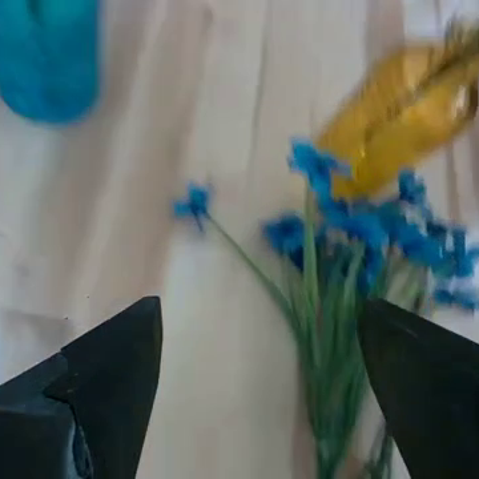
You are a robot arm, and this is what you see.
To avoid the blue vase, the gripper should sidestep right.
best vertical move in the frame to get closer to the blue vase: up
